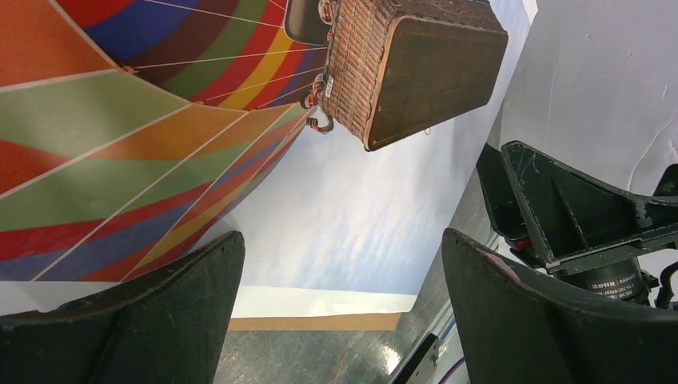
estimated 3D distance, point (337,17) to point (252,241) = 108 millimeters
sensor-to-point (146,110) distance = 109 millimeters
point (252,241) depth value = 158 millimeters
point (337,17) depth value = 156 millimeters
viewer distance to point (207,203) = 135 millimeters
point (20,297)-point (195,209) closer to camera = Point (20,297)
